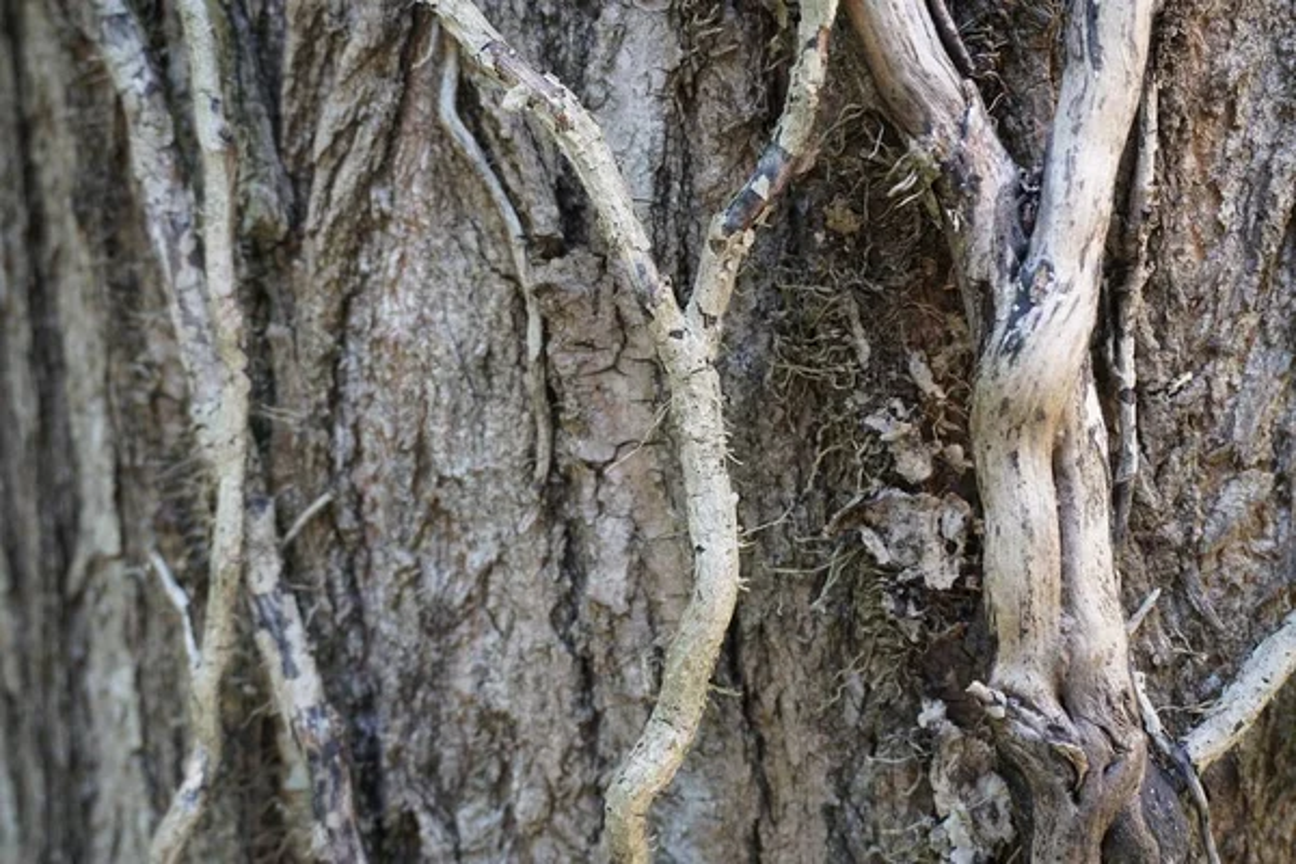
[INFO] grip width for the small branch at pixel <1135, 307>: 1.1cm
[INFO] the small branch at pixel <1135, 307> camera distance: 88.1cm
